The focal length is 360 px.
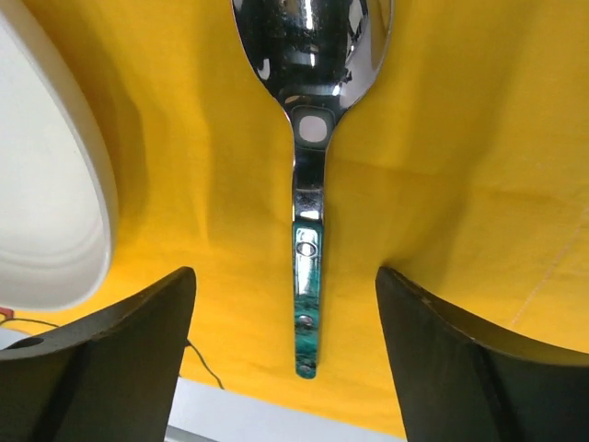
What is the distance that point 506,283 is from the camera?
0.137 meters

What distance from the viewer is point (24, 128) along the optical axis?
0.479 feet

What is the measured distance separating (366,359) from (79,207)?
15.9 cm

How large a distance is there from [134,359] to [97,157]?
68 mm

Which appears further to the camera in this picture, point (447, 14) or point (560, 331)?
point (560, 331)

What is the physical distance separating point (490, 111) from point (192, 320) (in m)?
0.179

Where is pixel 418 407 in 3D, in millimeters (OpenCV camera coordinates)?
(36, 53, 103)

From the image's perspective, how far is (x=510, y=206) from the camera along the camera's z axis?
11.8cm

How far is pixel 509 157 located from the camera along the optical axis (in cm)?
10.9

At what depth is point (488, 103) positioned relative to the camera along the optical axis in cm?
10.1

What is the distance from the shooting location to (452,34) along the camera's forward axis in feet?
0.307

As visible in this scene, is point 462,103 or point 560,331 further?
point 560,331

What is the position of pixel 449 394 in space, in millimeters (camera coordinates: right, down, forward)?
(36, 40, 83)

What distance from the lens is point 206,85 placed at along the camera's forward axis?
0.118m

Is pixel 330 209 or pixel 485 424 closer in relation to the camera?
pixel 485 424

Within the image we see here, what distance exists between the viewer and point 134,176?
0.493ft

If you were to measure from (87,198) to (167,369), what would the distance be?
89 millimetres

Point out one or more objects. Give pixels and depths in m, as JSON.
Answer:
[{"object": "spoon", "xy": [308, 230], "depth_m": 0.138}, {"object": "yellow mat", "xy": [442, 184], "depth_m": 0.119}, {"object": "plate", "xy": [46, 184], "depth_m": 0.163}]
